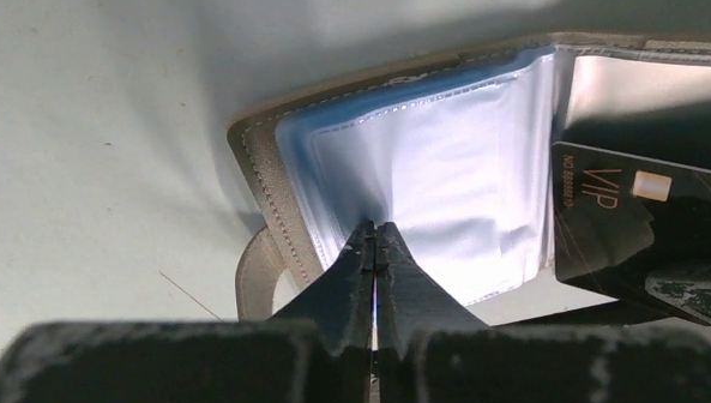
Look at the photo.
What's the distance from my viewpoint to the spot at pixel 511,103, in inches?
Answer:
5.1 in
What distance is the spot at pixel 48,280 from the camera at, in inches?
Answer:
6.1 in
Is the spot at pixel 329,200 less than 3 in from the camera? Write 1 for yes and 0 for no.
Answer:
0
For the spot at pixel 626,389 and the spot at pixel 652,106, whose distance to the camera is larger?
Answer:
The spot at pixel 652,106
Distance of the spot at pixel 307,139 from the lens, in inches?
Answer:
5.0 in
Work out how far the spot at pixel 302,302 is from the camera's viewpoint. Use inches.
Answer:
3.6 in
